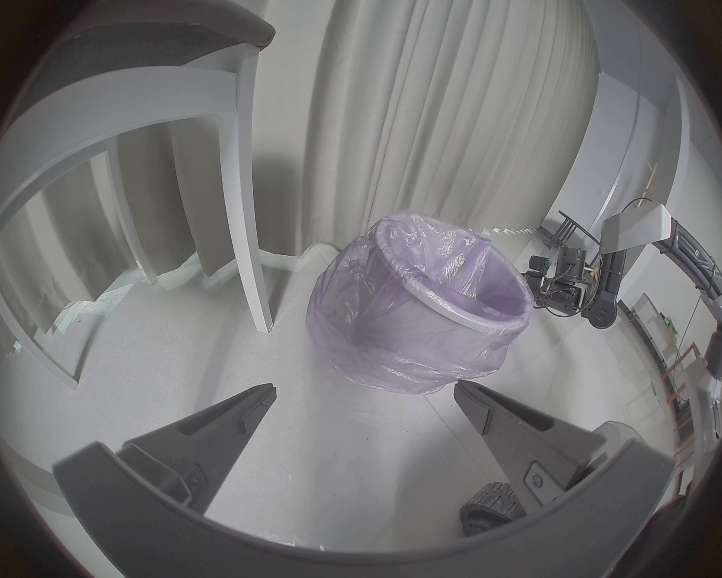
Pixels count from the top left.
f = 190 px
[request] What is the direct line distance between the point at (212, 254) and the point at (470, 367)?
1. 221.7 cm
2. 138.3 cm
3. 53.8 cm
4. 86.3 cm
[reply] 3
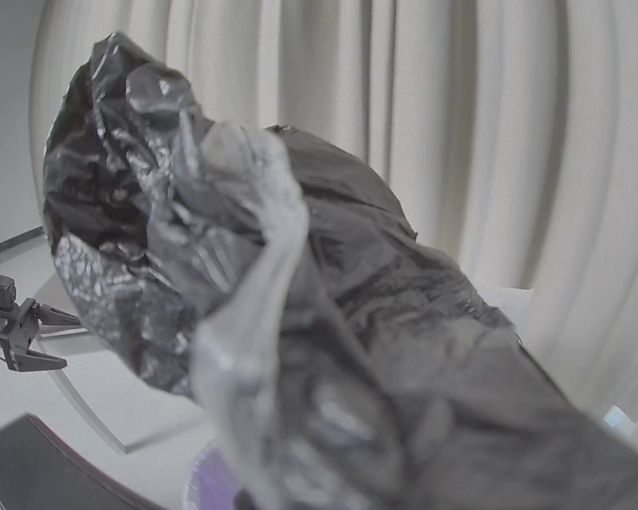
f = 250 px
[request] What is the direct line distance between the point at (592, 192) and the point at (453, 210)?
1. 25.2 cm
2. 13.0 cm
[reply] 1
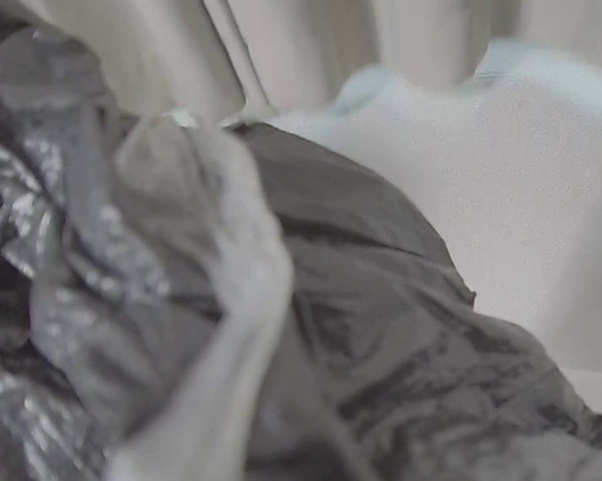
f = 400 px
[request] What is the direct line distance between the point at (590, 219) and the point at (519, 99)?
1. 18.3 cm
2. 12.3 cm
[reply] 1
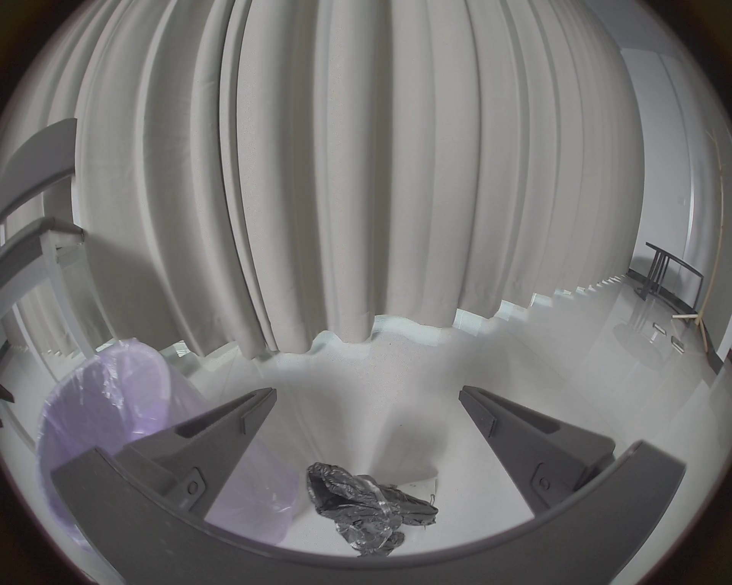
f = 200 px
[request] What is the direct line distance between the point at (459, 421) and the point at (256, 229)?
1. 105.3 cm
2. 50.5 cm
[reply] 2
